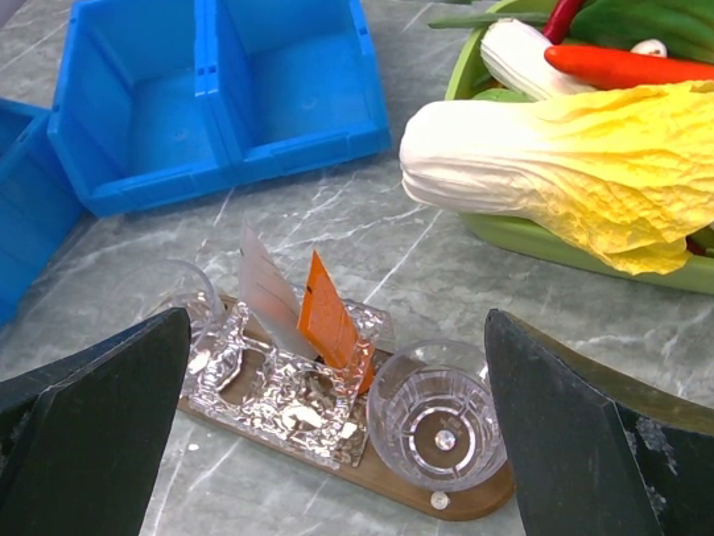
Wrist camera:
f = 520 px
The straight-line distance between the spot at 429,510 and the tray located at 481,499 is 35 millimeters.
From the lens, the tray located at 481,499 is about 349 millimeters away.
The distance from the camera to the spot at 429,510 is 350 millimeters.
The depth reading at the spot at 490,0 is 640 millimeters.
